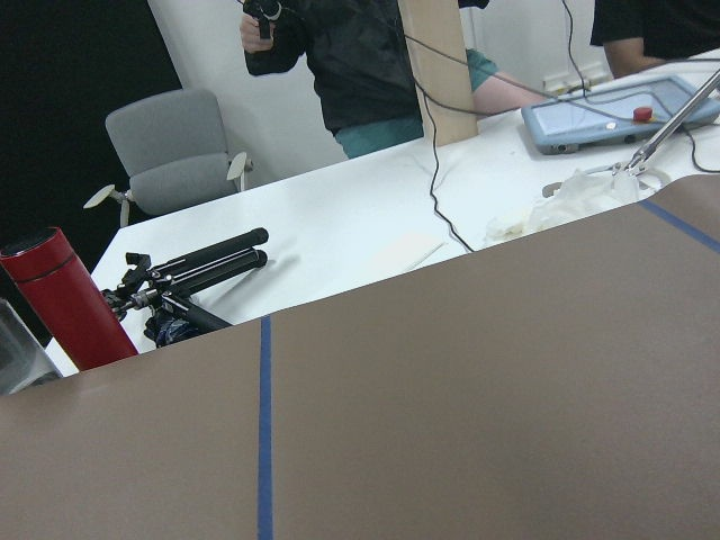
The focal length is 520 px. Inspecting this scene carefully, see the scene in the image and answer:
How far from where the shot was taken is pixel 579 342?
391mm

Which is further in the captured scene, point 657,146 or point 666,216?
point 657,146

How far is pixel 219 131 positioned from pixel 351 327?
1.675 meters

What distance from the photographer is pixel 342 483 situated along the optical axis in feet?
1.123

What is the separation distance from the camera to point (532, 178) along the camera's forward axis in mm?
870

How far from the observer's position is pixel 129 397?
0.477m

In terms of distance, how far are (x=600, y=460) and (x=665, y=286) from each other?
180mm

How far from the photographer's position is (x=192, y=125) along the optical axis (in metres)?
1.951

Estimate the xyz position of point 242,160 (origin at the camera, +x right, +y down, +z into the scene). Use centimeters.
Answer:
(-42.1, -40.1, 186.3)

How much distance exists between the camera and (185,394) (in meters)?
0.460

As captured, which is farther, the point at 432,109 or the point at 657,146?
the point at 432,109

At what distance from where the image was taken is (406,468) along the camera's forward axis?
1.113 ft

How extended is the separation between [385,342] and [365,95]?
3.445 ft

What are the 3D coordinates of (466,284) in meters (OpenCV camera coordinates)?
(0.099, 0.010, 0.491)

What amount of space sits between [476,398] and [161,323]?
0.466 m

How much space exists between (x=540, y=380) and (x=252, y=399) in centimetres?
22.7

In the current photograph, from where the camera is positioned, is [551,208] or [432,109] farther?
[432,109]

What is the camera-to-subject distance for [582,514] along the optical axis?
0.285m

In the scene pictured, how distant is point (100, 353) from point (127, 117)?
1618 mm

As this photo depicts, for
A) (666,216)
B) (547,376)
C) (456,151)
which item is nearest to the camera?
(547,376)

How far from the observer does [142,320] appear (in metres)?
0.781

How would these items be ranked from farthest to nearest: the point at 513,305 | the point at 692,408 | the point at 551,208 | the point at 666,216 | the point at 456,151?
the point at 456,151
the point at 551,208
the point at 666,216
the point at 513,305
the point at 692,408

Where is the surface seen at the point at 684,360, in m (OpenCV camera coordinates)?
(0.219, 0.059, 0.353)
